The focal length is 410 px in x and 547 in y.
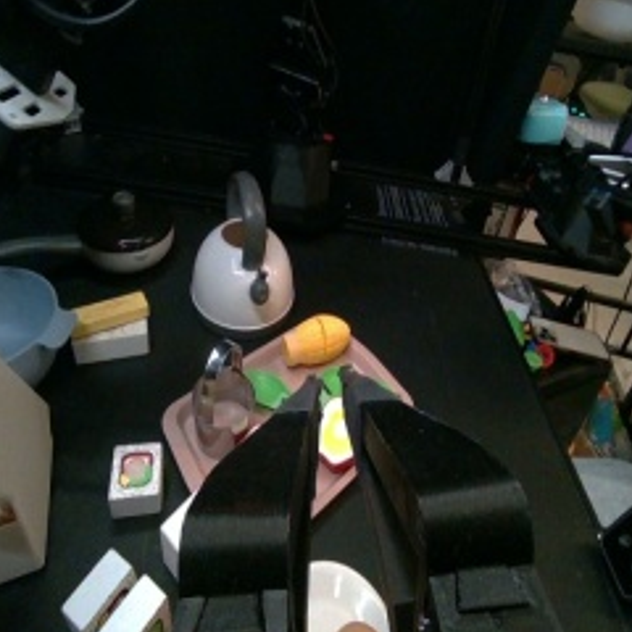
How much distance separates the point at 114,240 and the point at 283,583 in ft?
1.920

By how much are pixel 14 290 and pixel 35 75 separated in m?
0.265

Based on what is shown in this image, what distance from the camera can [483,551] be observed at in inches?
2.24

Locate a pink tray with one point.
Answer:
(377, 372)

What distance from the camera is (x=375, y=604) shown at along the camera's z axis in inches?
12.95

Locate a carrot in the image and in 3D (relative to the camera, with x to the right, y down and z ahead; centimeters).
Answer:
[317,338], at (0.2, 2.1, 50.1)

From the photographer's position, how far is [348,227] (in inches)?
29.36

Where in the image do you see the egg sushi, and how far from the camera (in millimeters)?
[104,322], 490 millimeters

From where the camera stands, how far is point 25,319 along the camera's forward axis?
490 mm

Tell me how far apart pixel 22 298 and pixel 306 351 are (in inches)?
13.34

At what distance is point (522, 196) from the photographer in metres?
0.817

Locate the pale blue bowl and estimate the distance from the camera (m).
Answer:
[19, 317], 0.492 m

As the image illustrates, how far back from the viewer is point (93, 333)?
0.486 metres

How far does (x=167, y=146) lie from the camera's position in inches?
33.18

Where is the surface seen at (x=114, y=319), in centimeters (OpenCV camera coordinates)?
(-23.9, 0.4, 49.4)

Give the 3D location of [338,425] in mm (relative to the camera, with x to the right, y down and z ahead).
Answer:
(24, 87, 438)

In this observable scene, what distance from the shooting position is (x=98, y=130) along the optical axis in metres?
0.844

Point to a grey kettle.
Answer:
(246,272)
